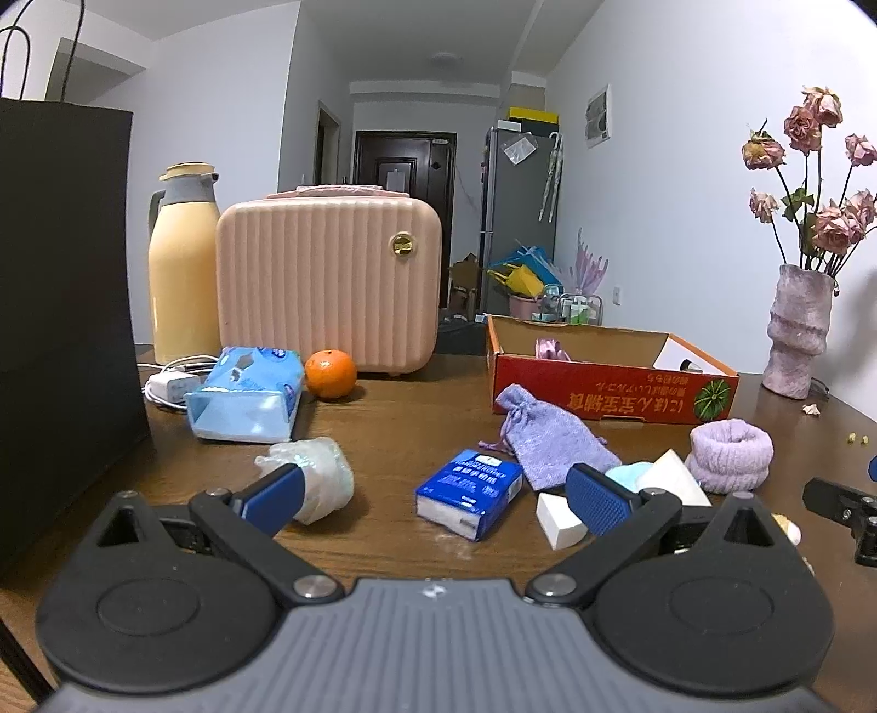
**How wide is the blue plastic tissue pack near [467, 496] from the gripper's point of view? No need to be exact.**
2in

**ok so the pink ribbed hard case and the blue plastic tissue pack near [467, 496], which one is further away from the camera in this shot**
the pink ribbed hard case

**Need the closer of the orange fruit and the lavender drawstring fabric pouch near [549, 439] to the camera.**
the lavender drawstring fabric pouch

